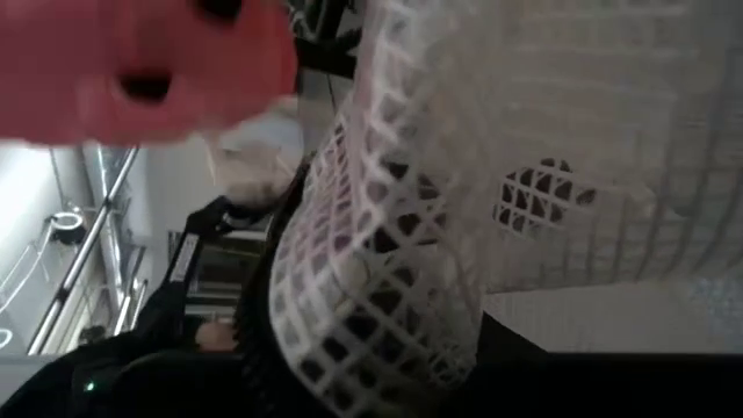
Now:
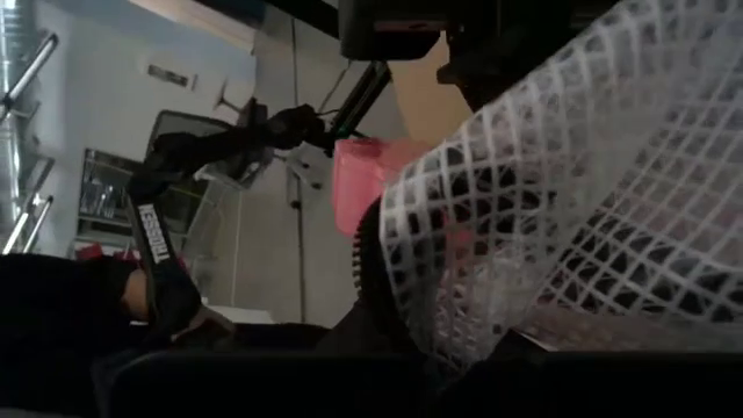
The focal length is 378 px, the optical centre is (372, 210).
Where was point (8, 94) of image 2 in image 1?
[107, 197]
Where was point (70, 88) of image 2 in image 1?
[151, 182]
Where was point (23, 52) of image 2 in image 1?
[115, 160]
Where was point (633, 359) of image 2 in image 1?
on the gripper
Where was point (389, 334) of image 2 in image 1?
on the gripper
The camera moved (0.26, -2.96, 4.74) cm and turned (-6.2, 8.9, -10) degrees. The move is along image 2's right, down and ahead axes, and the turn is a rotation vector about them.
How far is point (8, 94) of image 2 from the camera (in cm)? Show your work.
In image 1: (107, 197)
Lens distortion: small
Without the rotation = (107, 197) rotated by (6.2, -8.9, 10) degrees = (14, 92)
Disparity in x = 14 − 8 = 6 px, too small to triangulate
Depth ≈ 348.8 cm
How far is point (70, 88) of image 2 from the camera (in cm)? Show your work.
In image 1: (151, 182)
Lens distortion: small
Without the rotation = (151, 182) rotated by (6.2, -8.9, 10) degrees = (71, 86)
Disparity in y = 86 − 88 = -2 px, too small to triangulate
Depth ≈ 380.2 cm
